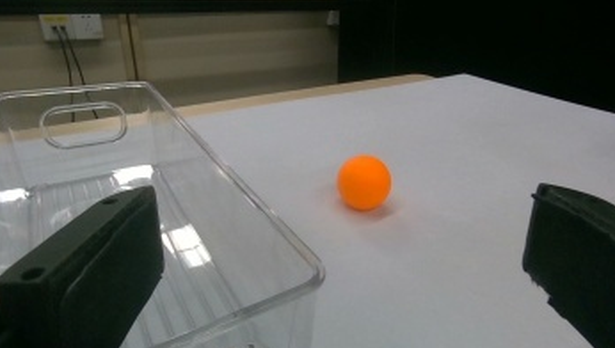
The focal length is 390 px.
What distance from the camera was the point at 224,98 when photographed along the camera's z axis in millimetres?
1642

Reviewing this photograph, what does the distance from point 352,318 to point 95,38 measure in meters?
1.405

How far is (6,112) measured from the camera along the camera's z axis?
25.9cm

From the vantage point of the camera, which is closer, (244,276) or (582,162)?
(244,276)

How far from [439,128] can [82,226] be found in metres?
0.435

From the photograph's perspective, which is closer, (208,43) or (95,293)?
(95,293)

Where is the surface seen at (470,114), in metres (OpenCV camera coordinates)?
(0.211, -0.077, 0.501)

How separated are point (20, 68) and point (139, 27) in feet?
1.296

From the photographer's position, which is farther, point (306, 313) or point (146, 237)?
point (306, 313)

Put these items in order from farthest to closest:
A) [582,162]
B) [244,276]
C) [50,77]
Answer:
[50,77] → [582,162] → [244,276]

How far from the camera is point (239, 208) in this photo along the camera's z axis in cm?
17.3

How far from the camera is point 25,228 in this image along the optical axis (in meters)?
0.249

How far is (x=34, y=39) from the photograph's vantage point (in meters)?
1.199

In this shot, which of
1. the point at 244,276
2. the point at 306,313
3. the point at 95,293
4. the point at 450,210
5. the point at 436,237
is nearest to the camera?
the point at 95,293

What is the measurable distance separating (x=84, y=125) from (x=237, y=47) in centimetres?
127.6

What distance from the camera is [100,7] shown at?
1.239 metres

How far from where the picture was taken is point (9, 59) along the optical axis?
1.184 metres

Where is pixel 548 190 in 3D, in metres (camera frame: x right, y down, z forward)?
(0.050, 0.004, 0.080)

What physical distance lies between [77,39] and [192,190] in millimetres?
1312

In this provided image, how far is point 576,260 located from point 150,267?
0.276 feet

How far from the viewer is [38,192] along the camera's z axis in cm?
28.6

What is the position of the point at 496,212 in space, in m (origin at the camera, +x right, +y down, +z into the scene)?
(0.146, 0.029, 0.297)

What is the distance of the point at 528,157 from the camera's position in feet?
1.287
